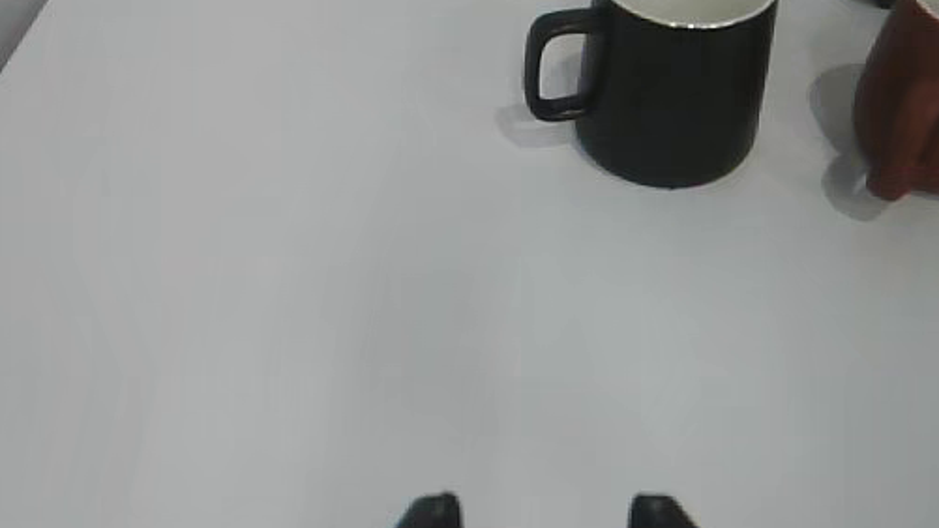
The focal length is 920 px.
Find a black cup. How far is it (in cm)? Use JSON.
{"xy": [677, 27], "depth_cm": 37.5}
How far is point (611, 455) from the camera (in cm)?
33.3
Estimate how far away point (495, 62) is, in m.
0.506
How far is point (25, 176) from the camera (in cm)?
43.0
